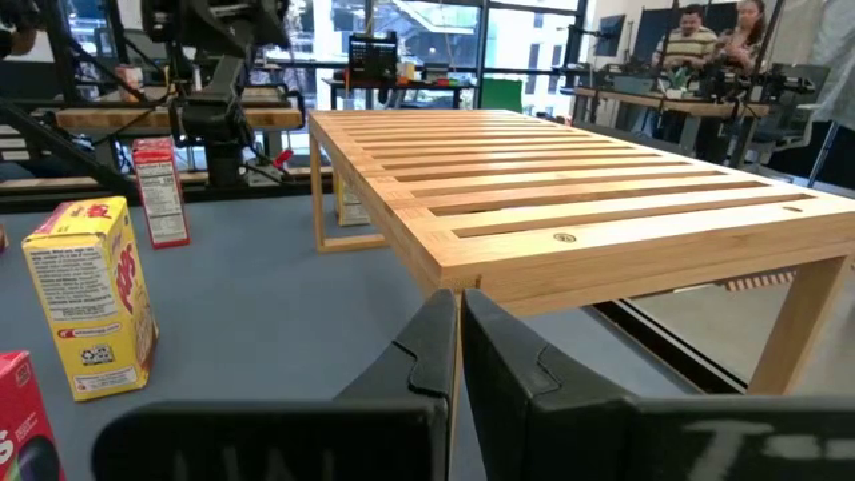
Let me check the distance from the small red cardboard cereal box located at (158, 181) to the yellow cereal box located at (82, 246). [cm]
It's about 28.0 centimetres.
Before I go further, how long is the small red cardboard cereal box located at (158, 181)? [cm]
It measures roughly 13.4 centimetres.
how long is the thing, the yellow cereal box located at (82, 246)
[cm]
About 13.8 centimetres, I think.
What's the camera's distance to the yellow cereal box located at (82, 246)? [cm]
Estimated at 25.9 centimetres.
